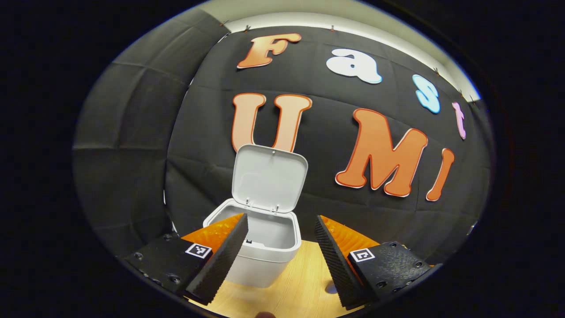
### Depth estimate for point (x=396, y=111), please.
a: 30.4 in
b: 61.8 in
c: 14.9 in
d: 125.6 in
c

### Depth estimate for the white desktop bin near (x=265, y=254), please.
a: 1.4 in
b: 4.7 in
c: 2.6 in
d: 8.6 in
d

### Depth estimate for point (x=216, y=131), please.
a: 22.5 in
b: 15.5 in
a

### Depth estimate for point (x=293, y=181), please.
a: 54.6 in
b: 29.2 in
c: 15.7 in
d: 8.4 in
c

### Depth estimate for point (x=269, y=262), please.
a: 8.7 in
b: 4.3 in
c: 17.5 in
a

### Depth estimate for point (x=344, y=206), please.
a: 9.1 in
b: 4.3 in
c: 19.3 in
c

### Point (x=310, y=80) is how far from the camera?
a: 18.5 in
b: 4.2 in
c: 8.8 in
a

